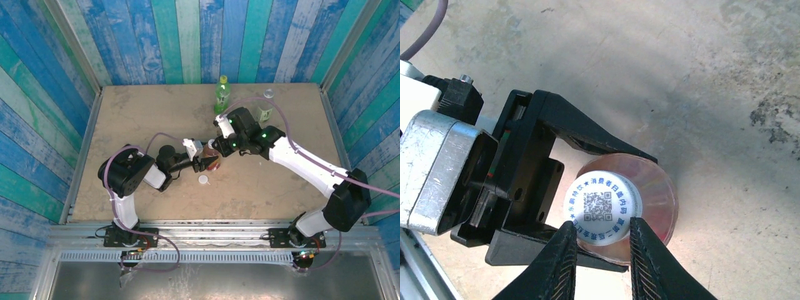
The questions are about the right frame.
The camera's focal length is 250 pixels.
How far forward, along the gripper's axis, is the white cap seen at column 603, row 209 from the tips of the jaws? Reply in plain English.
In the gripper's forward direction, the gap from the tips to the white cap seen at column 603, row 209 measures 0.5 cm.

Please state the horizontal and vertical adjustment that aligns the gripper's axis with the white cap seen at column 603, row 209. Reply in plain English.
Lining up the fingers on the white cap seen at column 603, row 209 means moving them 0.0 cm to the left and 0.7 cm up.

